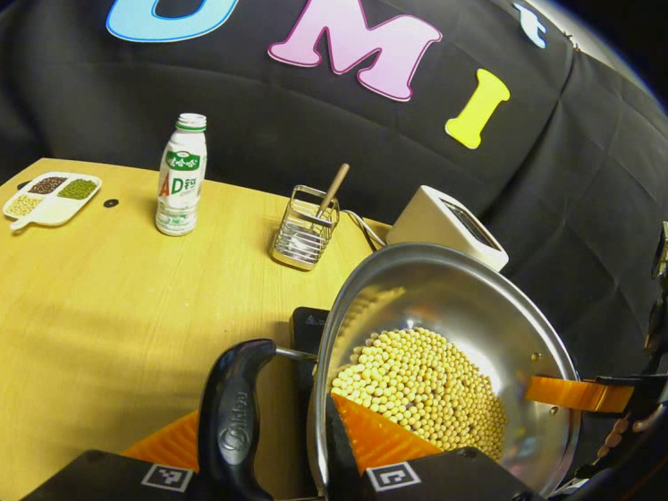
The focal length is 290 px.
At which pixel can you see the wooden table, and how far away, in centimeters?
(63, 326), 19.4 centimeters

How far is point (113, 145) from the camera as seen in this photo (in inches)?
18.97

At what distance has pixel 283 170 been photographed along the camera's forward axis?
68.2 cm

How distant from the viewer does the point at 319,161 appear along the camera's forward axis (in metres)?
0.69

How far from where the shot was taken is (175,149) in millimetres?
308

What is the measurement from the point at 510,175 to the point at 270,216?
0.85 meters

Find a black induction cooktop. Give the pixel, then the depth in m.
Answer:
(308, 321), 0.293 m

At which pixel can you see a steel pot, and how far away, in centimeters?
(446,289), 24.9 centimeters

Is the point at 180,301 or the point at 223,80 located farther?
the point at 223,80

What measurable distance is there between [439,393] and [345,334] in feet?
0.35

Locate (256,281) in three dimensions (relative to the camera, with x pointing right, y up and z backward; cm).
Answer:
(-10.8, -4.9, -38.7)

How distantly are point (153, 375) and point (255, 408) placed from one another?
21.2 cm

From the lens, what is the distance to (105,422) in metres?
0.15

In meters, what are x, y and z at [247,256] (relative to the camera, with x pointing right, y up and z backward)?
(-0.132, -0.009, -0.423)

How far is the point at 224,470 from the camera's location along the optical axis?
58 millimetres

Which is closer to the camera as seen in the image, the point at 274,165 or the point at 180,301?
the point at 180,301

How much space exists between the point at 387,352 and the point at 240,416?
0.528ft

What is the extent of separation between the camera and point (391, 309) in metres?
0.23

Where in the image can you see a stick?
[334,186]

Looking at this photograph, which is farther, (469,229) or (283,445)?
(469,229)

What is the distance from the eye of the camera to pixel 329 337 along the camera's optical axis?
0.13 meters

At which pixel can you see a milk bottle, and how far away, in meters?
[181, 175], 0.331 meters
